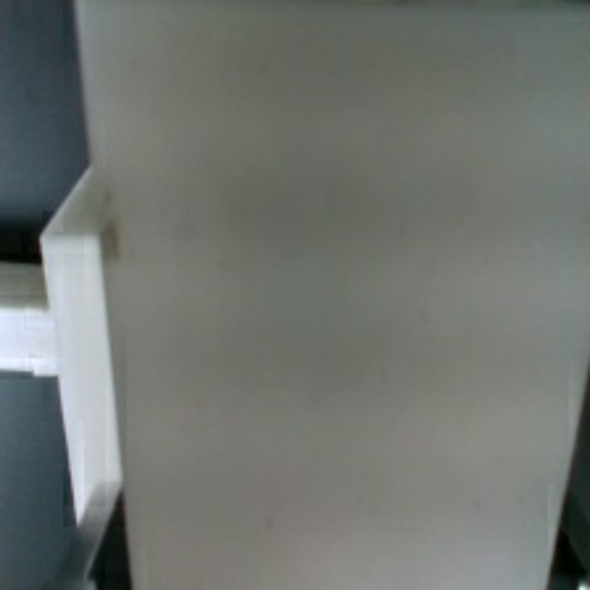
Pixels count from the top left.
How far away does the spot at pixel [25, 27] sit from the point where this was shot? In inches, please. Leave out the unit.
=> 7.9
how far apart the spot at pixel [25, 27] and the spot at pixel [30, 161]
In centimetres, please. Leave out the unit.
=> 3.8
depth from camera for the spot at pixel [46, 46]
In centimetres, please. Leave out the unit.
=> 20.3
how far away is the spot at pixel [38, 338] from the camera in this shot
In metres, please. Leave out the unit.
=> 0.218
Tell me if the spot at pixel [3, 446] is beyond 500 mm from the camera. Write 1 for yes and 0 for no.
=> 0
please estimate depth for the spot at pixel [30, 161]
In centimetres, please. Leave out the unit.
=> 21.6
